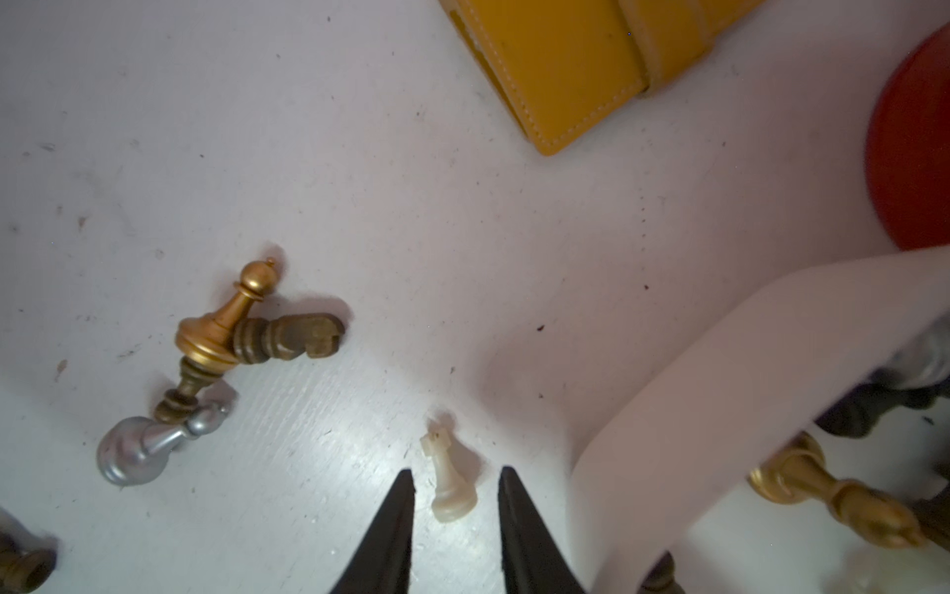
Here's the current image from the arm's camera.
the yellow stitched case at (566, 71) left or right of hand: right
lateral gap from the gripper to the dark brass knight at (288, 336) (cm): left by 6.6
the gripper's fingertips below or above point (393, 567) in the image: above
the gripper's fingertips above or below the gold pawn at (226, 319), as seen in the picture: below
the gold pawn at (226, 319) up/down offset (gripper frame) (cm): up by 2.4
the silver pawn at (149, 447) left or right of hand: left
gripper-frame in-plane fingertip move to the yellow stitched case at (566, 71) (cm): right by 3.7 and up by 10.1
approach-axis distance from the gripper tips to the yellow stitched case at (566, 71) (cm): 7.4
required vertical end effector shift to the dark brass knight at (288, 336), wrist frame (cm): up by 1.8
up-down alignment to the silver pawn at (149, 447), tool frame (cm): down by 2.1
